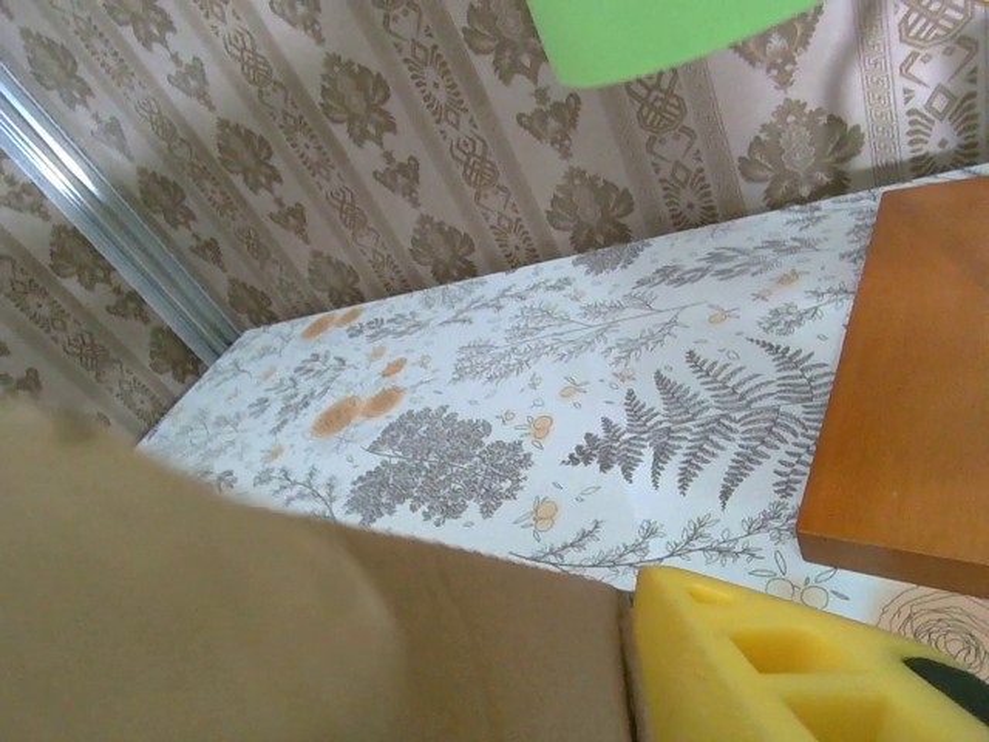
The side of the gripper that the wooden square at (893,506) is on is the right.
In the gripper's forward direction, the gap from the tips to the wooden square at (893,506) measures 8.1 centimetres.
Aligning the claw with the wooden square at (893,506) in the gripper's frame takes 12.3 centimetres right and 4.6 centimetres down.
